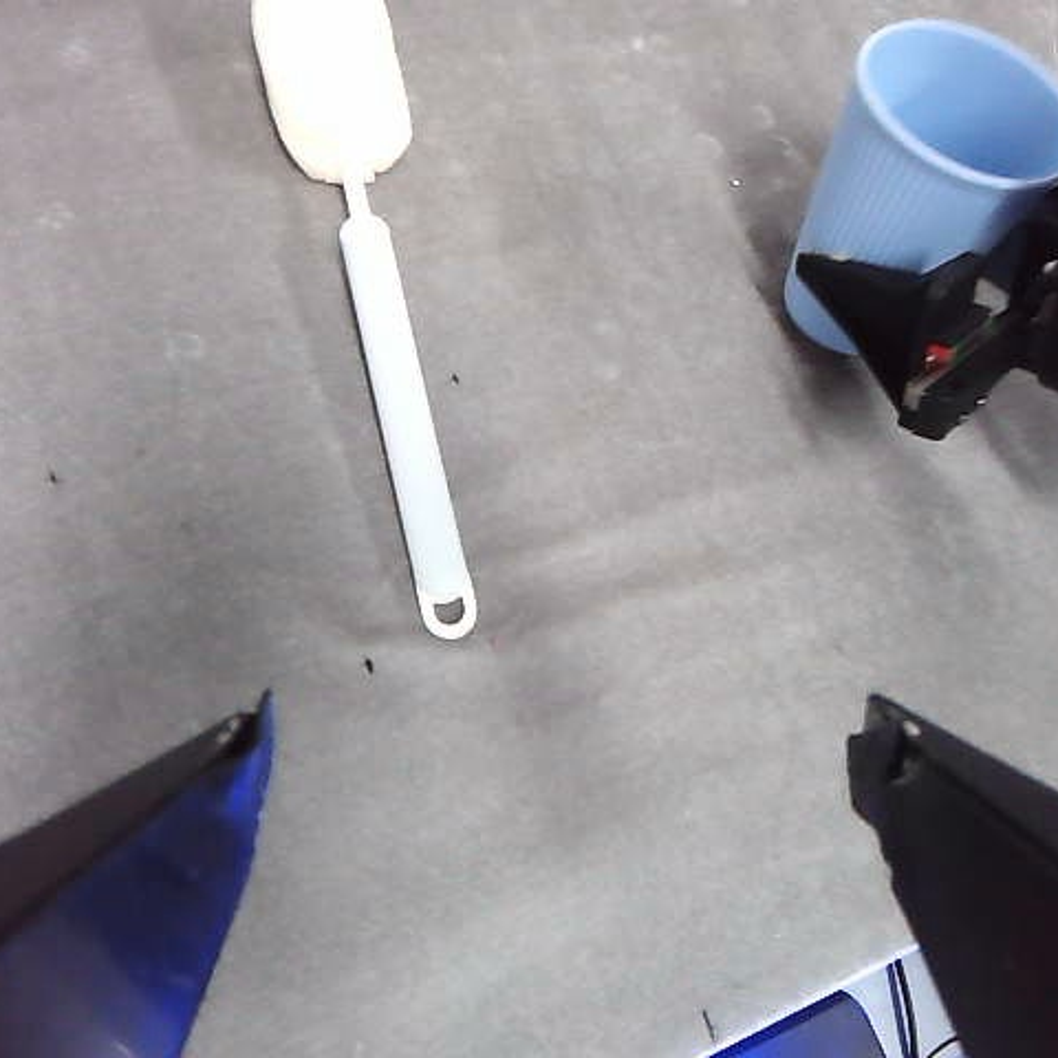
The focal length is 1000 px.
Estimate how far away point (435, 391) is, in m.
0.392
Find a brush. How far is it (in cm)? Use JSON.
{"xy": [397, 395], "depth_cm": 36.4}
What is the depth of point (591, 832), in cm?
33.3
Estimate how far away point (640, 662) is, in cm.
36.3
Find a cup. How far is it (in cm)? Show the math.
Pixel: (929, 166)
Endpoints: (842, 117), (975, 249)
Size in pixels = sqrt((975 - 842)^2 + (249 - 117)^2) = 187 px
Actual size: about 6.7 cm
Depth = focal length * actual size / size in pixels = 1000 * 6.7 / 187 = 35.8 cm
